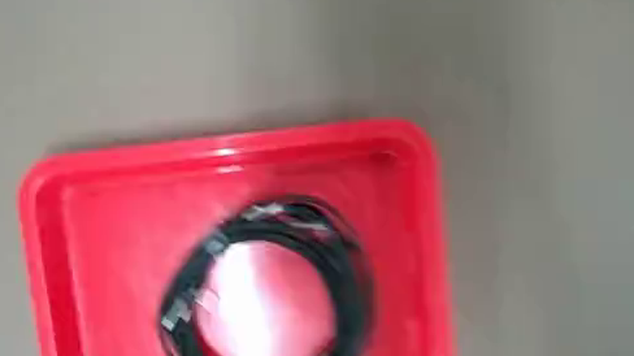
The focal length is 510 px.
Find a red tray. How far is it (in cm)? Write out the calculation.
Location: (113, 218)
Edge pixels: (37, 321), (445, 276)
Size in the image = √((445 − 37)² + (321 − 276)²) = 410 px
Physical size ≈ 32.9 cm
Depth = focal length × physical size / size in the image = 510 × 32.9 / 410 = 40.9 cm
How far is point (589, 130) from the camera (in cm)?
41.4
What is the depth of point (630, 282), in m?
0.42
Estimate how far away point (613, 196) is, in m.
0.42
